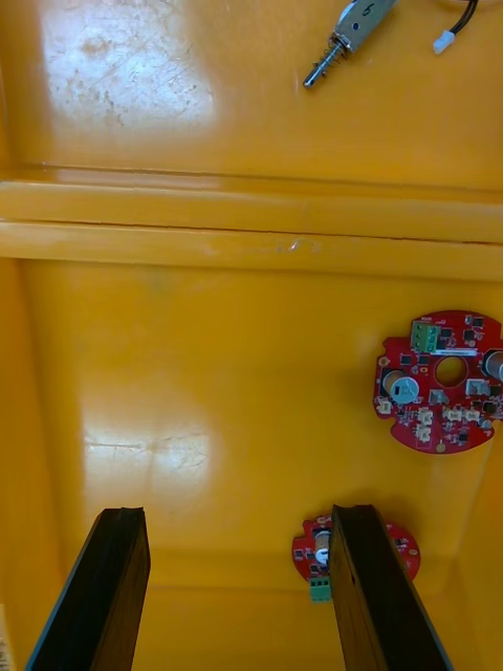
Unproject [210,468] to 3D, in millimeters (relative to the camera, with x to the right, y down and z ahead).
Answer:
(-22, 98, 283)

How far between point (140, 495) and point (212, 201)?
0.730 ft

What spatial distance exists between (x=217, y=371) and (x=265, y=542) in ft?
0.48

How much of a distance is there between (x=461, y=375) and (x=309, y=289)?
0.11m

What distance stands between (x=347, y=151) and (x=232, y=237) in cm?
9.4

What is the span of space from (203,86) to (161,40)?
2.8 centimetres

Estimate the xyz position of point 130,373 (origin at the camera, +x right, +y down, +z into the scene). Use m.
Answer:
(-0.070, 0.030, 0.259)

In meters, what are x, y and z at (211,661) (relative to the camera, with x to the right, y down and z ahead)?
(-0.022, 0.242, 0.293)

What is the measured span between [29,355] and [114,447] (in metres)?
0.08

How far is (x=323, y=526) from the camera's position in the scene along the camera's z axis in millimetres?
290

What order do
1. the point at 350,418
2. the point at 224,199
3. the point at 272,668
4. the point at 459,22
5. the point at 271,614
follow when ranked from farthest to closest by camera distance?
the point at 271,614 > the point at 272,668 > the point at 350,418 > the point at 459,22 > the point at 224,199

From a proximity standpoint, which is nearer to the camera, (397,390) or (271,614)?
(397,390)

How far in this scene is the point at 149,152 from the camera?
214 mm

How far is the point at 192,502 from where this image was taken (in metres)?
0.29

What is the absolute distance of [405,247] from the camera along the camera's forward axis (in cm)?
16.7

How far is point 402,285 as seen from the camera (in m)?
0.24

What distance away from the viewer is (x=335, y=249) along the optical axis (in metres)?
0.17

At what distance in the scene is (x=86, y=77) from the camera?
20.3 centimetres

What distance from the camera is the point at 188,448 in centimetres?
27.8

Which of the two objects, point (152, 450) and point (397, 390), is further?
point (152, 450)

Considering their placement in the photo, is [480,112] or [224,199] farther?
[480,112]

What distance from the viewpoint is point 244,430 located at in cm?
27.3

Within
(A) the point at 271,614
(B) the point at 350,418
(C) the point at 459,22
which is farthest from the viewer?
(A) the point at 271,614
